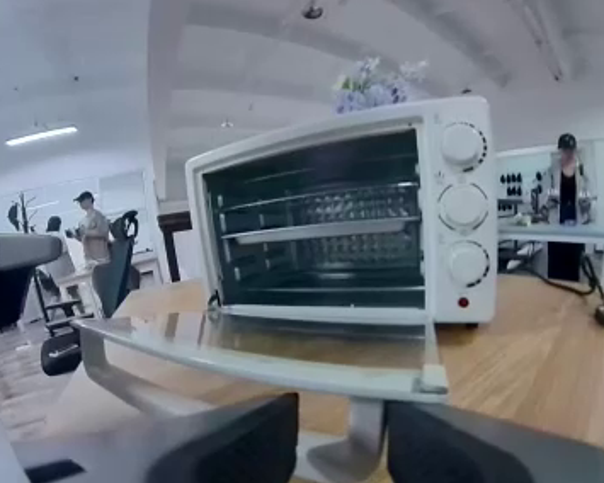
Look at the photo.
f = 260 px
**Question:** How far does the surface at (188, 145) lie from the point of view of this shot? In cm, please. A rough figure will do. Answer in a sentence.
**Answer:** From the lens, the surface at (188, 145) is about 610 cm away.

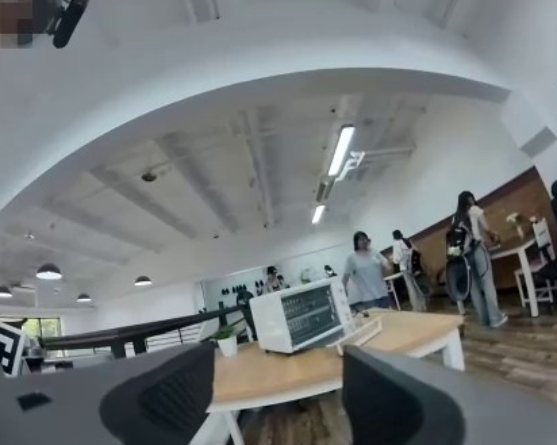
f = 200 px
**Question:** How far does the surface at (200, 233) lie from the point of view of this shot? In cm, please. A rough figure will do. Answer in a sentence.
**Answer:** From the lens, the surface at (200, 233) is about 652 cm away.

